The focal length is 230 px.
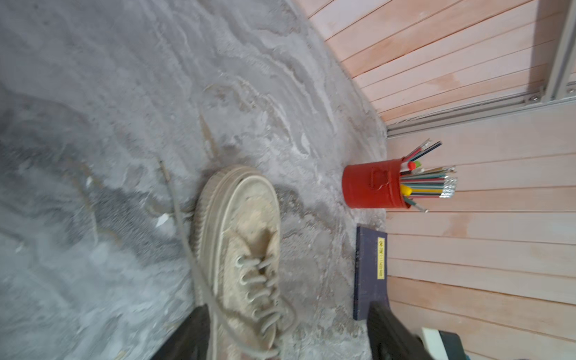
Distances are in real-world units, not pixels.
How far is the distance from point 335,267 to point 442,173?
250mm

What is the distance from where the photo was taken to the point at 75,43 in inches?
7.11

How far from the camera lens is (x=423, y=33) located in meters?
0.477

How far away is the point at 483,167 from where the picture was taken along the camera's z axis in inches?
24.64

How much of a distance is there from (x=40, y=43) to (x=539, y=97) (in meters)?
0.891

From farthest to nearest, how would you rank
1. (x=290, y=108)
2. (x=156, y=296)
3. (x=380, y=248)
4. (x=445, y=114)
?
(x=445, y=114)
(x=380, y=248)
(x=290, y=108)
(x=156, y=296)

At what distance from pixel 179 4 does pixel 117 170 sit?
17.5 centimetres

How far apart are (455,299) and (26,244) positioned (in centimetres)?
79.3

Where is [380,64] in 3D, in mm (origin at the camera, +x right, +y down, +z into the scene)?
(219, -257, 557)

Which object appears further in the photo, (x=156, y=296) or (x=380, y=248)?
(x=380, y=248)

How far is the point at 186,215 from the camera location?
0.775 feet

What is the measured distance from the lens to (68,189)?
0.563 ft

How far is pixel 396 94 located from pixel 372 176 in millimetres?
330

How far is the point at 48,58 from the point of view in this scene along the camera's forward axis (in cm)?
16.8

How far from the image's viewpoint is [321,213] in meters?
0.417

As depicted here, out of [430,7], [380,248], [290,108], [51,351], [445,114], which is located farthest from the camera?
[445,114]

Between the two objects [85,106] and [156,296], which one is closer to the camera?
[85,106]

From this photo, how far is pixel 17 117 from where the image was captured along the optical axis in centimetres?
15.5

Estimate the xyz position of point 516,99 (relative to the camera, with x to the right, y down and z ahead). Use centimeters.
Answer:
(58.8, -19.4, 60.0)

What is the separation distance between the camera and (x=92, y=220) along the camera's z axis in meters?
0.180

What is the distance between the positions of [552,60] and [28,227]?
2.678 feet

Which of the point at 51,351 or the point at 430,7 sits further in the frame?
the point at 430,7

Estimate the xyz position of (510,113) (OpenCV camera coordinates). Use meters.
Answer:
(0.585, -0.164, 0.613)
